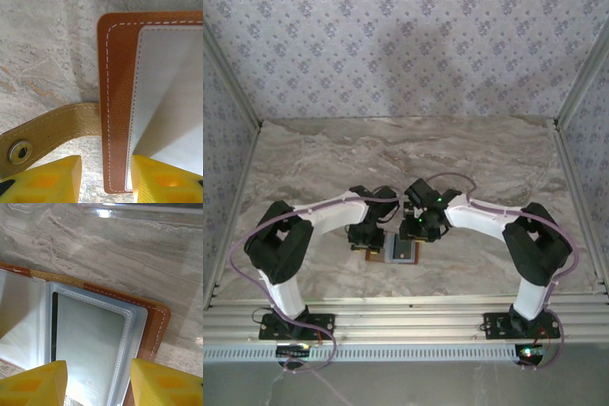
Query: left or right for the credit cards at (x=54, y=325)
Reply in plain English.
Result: From the hand's current position, the credit cards at (x=54, y=325) is to the left.
